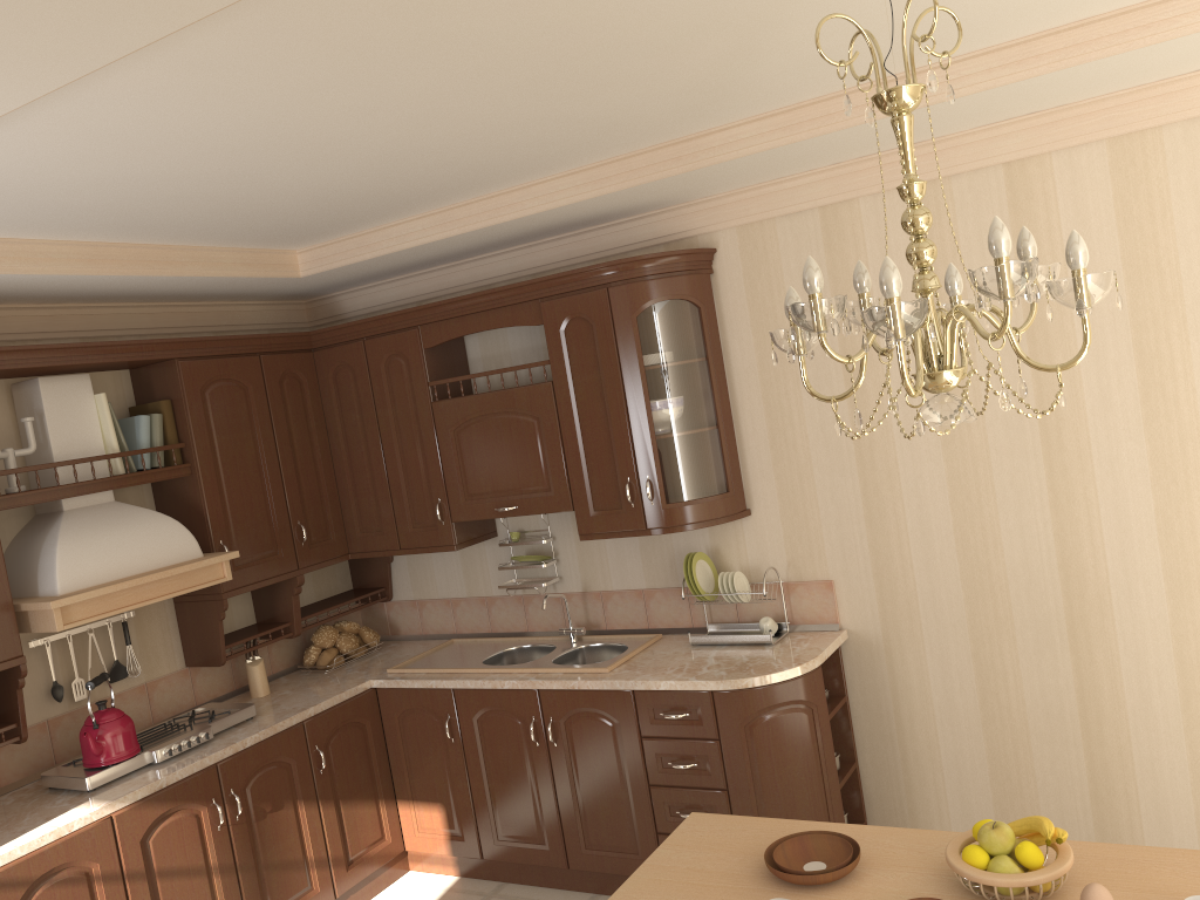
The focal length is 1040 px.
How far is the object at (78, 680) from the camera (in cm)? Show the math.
Edge pixels: (71, 635), (80, 700)
True size ≈ 23.6 cm
Size in the image = √((80 - 71)² + (700 - 635)²) = 66 px
Distance from the camera = focal length × true size / size in the image = 1040 × 23.6 / 66 = 371.9 cm
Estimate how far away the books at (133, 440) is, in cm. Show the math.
Edge pixels: (133, 416), (139, 470)
True size ≈ 20.8 cm
Size in the image = √((139 - 133)² + (470 - 416)²) = 54 px
Distance from the camera = focal length × true size / size in the image = 1040 × 20.8 / 54 = 400.6 cm
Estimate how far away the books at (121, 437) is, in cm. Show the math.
Edge pixels: (109, 404), (134, 472)
True size ≈ 27.1 cm
Size in the image = √((134 - 109)² + (472 - 404)²) = 72 px
Distance from the camera = focal length × true size / size in the image = 1040 × 27.1 / 72 = 391.4 cm
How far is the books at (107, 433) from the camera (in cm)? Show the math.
Edge pixels: (97, 393), (118, 475)
True size ≈ 31.3 cm
Size in the image = √((118 - 97)² + (475 - 393)²) = 85 px
Distance from the camera = focal length × true size / size in the image = 1040 × 31.3 / 85 = 383.0 cm
